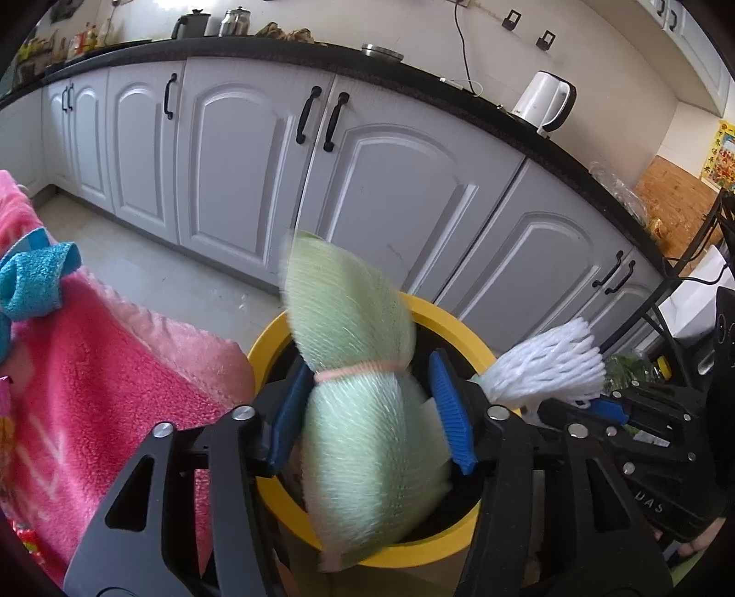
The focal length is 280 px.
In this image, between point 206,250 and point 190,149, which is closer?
point 190,149

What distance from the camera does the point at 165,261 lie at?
818mm

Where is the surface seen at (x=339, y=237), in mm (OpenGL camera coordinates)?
(-66, 127, -647)

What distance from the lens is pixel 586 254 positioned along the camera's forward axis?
0.521 m

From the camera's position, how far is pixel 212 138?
0.523 m

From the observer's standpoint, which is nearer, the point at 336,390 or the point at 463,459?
the point at 463,459

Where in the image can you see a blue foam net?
[36,279]

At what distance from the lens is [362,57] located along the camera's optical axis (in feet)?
1.189

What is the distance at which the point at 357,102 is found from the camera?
438mm

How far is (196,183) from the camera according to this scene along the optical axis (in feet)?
2.008

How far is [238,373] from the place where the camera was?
0.152 meters

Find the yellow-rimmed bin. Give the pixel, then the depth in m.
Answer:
[455,322], 0.313 m

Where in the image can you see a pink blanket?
(92, 367)

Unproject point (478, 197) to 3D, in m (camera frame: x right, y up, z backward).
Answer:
(0.222, 0.190, -0.514)

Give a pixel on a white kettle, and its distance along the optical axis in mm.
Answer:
(544, 101), 587 mm

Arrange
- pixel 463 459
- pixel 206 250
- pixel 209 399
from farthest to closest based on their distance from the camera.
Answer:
1. pixel 206 250
2. pixel 209 399
3. pixel 463 459

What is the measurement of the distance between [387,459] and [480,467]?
0.028 m

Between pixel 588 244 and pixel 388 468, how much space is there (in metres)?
0.687

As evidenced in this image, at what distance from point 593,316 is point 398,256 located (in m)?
0.604

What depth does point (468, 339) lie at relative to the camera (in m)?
0.305

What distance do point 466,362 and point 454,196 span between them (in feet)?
1.170
